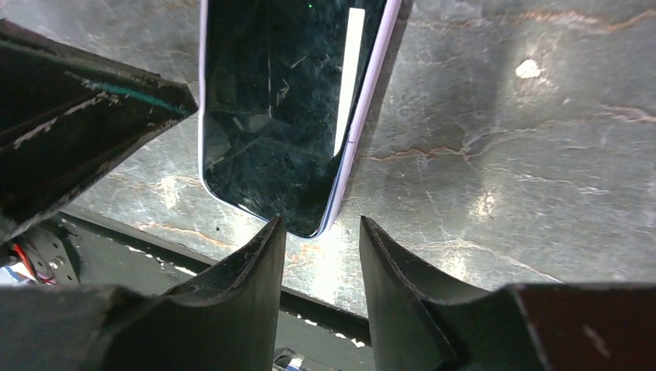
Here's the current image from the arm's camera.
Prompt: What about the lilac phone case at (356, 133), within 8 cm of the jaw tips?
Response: yes

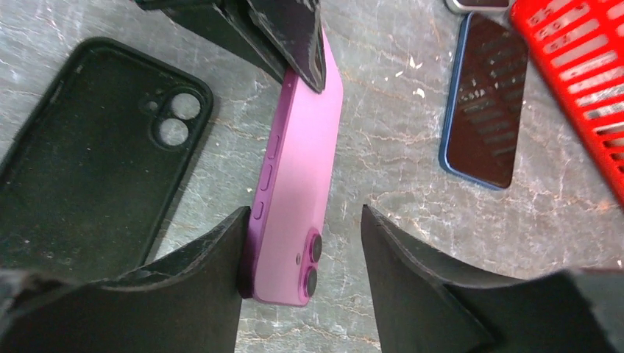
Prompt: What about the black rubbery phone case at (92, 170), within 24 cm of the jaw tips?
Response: yes

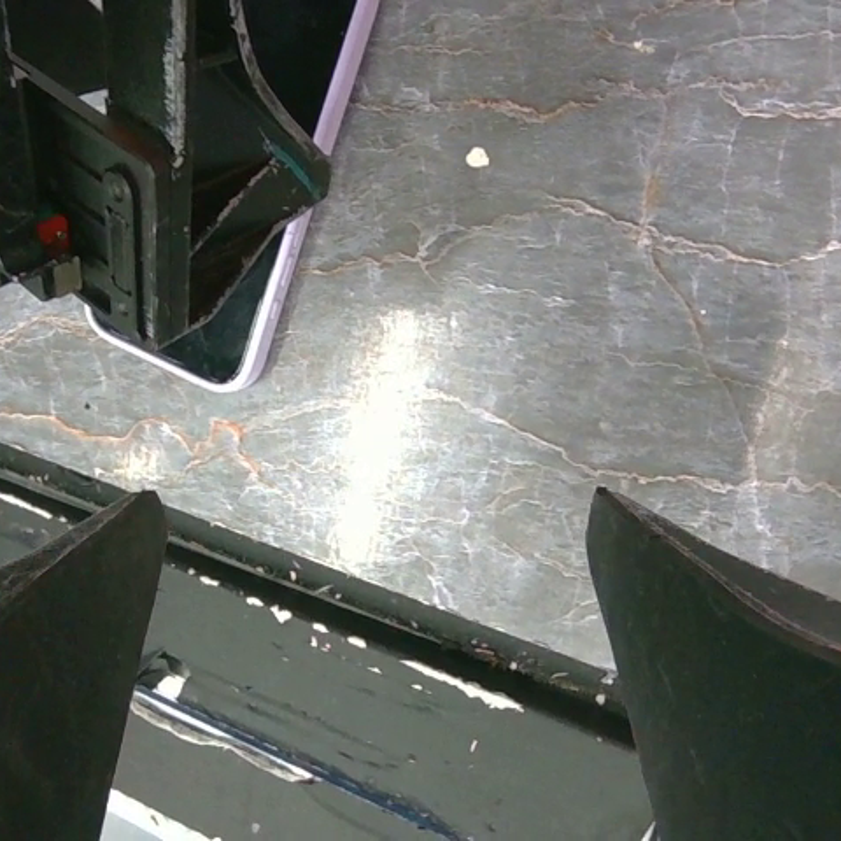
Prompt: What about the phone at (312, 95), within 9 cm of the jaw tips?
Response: no

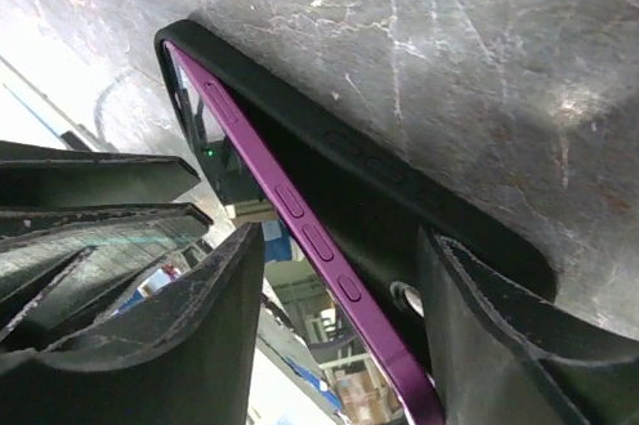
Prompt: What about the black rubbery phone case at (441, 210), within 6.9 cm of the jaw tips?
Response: yes

